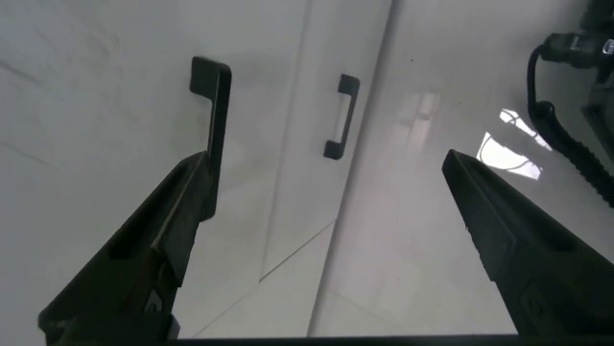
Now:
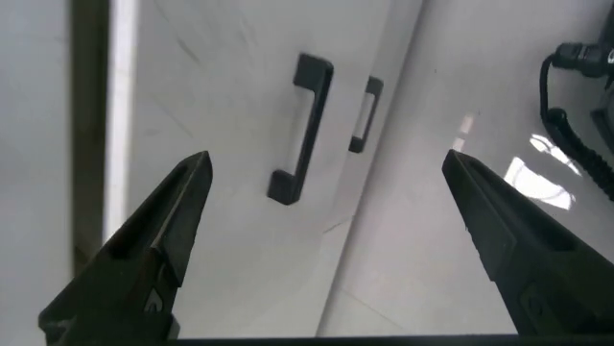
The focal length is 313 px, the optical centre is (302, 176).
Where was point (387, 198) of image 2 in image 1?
[369, 195]
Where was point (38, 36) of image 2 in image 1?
out of view
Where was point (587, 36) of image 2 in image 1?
[566, 18]
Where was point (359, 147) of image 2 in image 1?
[338, 152]
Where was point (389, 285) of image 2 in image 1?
[376, 283]
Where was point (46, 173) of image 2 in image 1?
out of view
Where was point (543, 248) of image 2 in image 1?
on the gripper
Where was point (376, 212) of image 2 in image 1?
[359, 210]
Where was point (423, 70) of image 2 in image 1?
[399, 60]
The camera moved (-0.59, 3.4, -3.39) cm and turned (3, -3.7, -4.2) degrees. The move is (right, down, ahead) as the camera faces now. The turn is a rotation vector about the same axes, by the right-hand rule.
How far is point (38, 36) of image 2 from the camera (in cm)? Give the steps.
In image 1: out of view, so can't triangulate
Depth by eye ≈ 14.2 cm
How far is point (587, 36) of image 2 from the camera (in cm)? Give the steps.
In image 1: (566, 18)
Lens distortion: too large to triangulate
Depth by eye ≈ 43.5 cm
